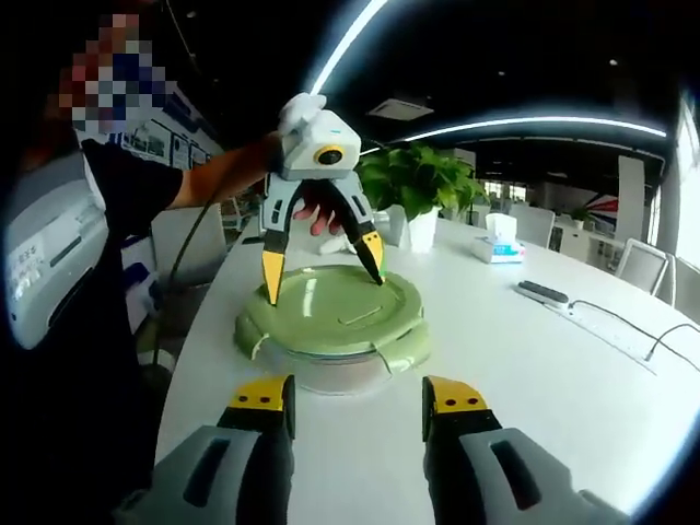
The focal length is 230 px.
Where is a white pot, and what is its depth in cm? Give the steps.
Pixel: (413, 235)
Edges: (391, 227), (434, 230)
Size in the image = √((434 − 391)² + (230 − 227)²) = 43 px
True size ≈ 13.3 cm
Distance = focal length × true size / size in the image = 230 × 13.3 / 43 = 71.1 cm
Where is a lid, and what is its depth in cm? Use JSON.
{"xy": [331, 312], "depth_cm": 20.1}
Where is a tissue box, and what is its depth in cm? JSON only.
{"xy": [492, 252], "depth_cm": 54.2}
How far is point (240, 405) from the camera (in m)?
0.07
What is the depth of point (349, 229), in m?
0.27
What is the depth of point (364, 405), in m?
0.18
